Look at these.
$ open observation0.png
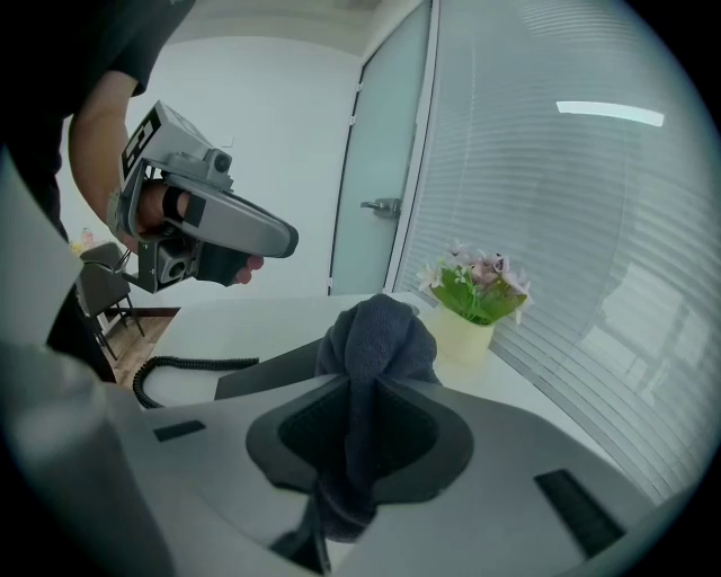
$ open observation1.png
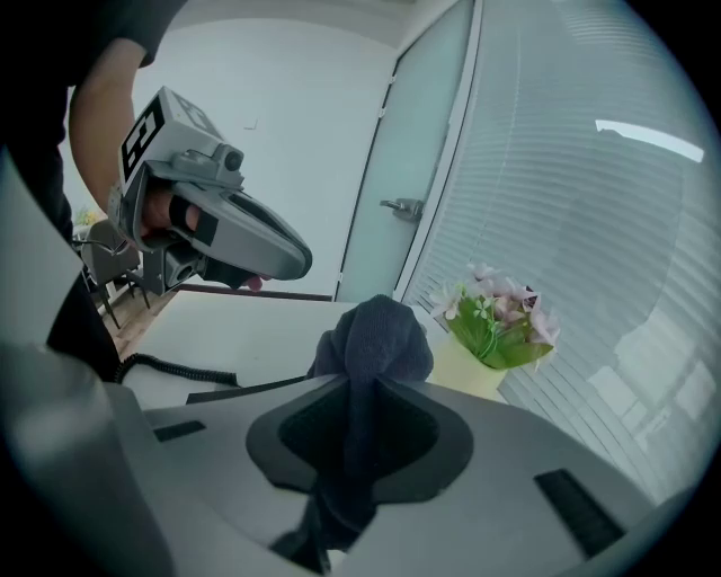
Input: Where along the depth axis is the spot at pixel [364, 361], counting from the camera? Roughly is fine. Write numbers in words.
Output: One hundred six millimetres.
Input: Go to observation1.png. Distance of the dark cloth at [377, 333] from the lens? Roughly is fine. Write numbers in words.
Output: One hundred thirteen millimetres.
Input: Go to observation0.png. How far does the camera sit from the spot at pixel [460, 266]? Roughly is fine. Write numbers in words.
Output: Two hundred fifty-nine millimetres.
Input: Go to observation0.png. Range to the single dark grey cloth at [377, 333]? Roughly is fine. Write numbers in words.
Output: One hundred fourteen millimetres.
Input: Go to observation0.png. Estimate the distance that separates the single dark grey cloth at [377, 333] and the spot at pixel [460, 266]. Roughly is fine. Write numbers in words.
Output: Two hundred twenty-two millimetres.
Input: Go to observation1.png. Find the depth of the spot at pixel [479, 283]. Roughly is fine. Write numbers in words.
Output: Two hundred twenty-nine millimetres.
